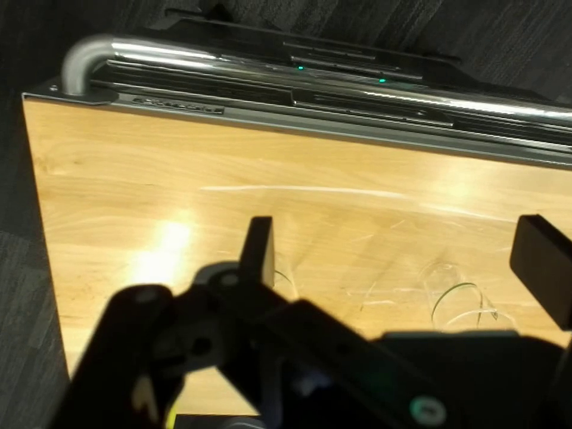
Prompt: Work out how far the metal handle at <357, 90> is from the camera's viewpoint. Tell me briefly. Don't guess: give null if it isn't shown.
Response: About 466 millimetres from the camera.

